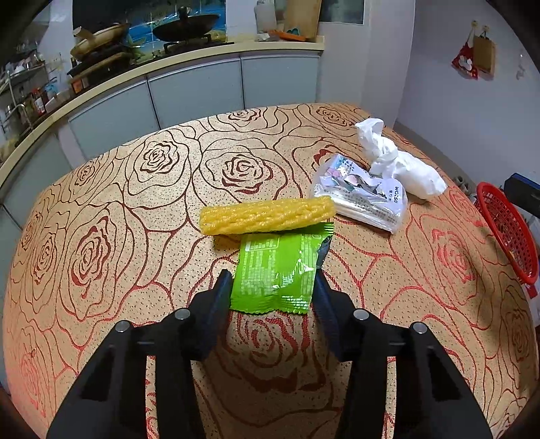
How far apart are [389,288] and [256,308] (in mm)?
89

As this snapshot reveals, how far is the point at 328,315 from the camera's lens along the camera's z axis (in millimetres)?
85

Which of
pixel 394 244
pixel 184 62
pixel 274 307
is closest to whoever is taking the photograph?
pixel 274 307

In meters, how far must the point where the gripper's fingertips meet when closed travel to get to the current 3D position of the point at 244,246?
0.026

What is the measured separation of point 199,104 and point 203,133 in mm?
593

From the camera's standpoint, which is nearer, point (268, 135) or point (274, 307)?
point (274, 307)

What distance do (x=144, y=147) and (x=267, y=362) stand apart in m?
0.290

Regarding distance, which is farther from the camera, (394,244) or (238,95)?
(238,95)

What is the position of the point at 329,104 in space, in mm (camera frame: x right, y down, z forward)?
(105, -212, 314)

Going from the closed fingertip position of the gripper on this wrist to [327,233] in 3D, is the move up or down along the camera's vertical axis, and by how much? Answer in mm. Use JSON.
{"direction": "up", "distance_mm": 29}

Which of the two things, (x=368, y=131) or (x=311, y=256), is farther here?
(x=368, y=131)

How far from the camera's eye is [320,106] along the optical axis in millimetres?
305

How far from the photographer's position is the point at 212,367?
0.304 feet

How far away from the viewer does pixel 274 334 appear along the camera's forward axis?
0.106 meters

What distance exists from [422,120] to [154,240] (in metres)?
2.335

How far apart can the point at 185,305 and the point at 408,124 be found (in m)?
2.429

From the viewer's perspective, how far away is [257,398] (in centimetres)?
8.2

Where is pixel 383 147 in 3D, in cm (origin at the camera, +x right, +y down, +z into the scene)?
(9.8, -6.6, 15.0)

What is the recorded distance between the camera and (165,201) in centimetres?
17.1

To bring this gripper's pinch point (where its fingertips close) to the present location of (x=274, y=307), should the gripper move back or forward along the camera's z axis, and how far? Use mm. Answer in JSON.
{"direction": "back", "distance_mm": 18}

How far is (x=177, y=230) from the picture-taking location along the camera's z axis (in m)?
0.151

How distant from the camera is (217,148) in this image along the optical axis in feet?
0.734

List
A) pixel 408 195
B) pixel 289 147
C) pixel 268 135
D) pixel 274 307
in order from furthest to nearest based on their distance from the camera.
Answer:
pixel 268 135 → pixel 289 147 → pixel 408 195 → pixel 274 307

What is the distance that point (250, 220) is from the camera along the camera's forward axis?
12.0 centimetres

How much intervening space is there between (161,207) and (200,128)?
0.151m

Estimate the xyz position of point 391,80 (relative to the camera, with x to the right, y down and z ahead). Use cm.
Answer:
(53.2, -62.6, 62.8)

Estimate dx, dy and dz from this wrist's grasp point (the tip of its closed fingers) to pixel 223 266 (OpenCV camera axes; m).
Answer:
(-0.030, -0.007, 0.002)
